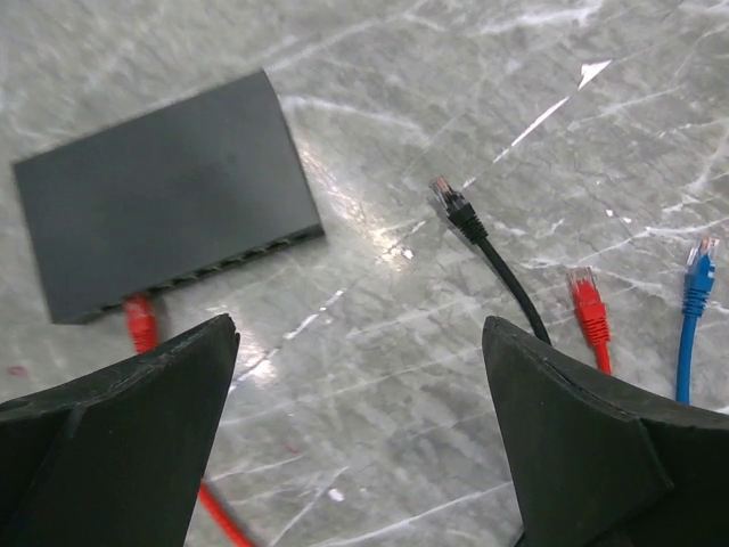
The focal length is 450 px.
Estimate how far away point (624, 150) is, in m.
0.268
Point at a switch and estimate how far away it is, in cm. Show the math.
Location: (160, 194)
Opposite edges: (32, 248), (296, 150)
Size in pixels = sqrt((296 - 32)^2 + (248 - 150)^2) = 282 px
Real size ≈ 16.1 cm
Distance from the camera = focal length * real size / size in pixels = 450 * 16.1 / 282 = 25.7 cm
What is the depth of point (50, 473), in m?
0.065
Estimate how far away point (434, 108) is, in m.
0.277
